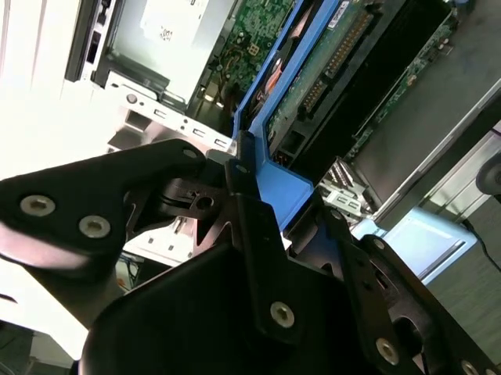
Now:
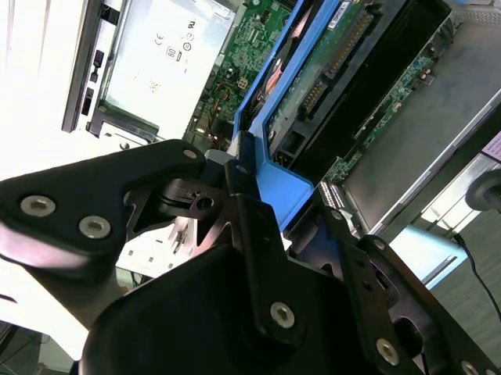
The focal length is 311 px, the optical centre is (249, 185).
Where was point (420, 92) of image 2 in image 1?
[437, 63]
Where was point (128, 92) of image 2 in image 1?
[138, 39]
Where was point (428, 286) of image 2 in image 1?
[434, 273]
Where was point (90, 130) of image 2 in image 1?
[95, 80]
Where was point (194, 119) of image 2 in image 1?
[201, 88]
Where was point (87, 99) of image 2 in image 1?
[93, 45]
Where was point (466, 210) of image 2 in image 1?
[476, 194]
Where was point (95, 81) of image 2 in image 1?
[102, 24]
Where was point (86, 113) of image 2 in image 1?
[92, 61]
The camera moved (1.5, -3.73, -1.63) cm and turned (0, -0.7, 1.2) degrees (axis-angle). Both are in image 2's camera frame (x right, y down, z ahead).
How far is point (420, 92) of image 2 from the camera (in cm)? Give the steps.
Same point in image 1: (437, 63)
Lens distortion: small
Without the rotation = (437, 63) rotated by (0, 0.7, -1.2) degrees = (440, 58)
Shift in y = 58 − 92 = -34 px
Pixels from centre = 58 − 185 = -127 px
Depth = (focal length × move down − pixels from centre × move ahead) ÷ shift = (311 × (-3.73) − (-127) × (-1.63)) ÷ (-34) = (-1160.03 − 207.01) ÷ (-34) = -1367.04 ÷ (-34) = 40.2 cm
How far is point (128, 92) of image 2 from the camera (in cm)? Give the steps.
Same point in image 1: (138, 39)
Lens distortion: small
Without the rotation = (138, 39) rotated by (0, 0.7, -1.2) degrees = (139, 42)
Shift in y = 42 − 92 = -50 px
Pixels from centre = 42 − 185 = -143 px
Depth = (focal length × move down − pixels from centre × move ahead) ÷ shift = (311 × (-3.73) − (-143) × (-1.63)) ÷ (-50) = (-1160.03 − 233.09) ÷ (-50) = -1393.12 ÷ (-50) = 27.9 cm
